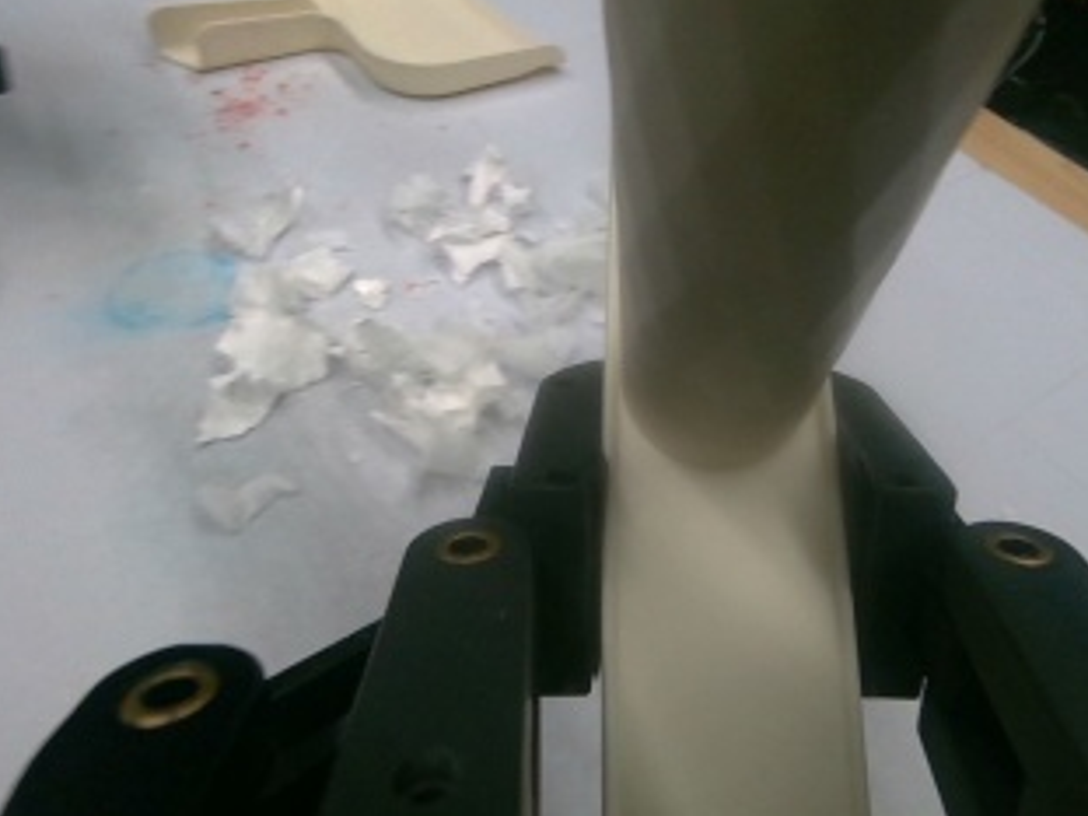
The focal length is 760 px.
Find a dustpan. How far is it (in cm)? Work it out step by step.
Position in the image: (425, 36)
Opposite edges: (159, 42), (544, 42)
Apparent size = 544 - 159 = 385 px
Actual size: about 19.9 cm
Distance from the camera = focal length * actual size / apparent size = 760 * 19.9 / 385 = 39.3 cm
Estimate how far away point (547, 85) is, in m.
0.42
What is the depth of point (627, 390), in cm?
9.4
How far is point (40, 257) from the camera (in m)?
0.29
